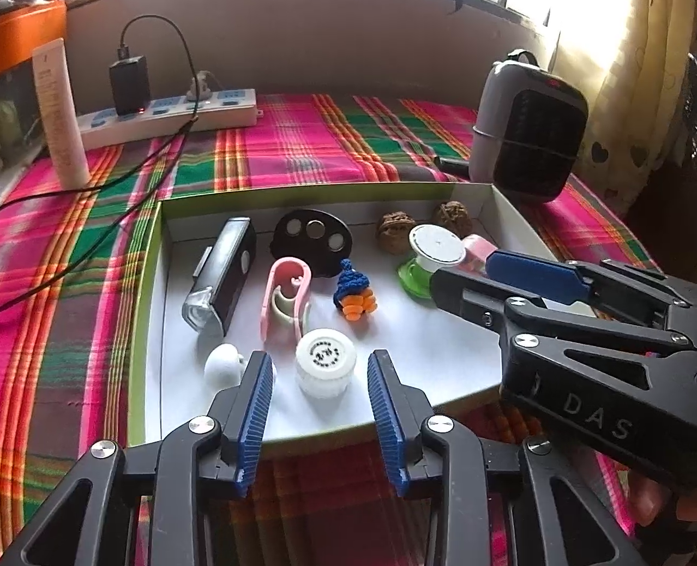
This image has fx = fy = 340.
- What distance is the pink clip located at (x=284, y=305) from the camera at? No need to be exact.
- Around 17 cm
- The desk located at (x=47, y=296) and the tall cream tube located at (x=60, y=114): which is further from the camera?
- The tall cream tube
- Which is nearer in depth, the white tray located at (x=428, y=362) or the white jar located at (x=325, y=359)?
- The white jar
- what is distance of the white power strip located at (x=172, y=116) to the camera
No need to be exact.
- Around 30 cm
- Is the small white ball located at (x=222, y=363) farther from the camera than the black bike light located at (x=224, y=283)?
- No
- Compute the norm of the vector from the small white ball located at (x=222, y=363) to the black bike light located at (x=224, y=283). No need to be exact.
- Around 4 cm
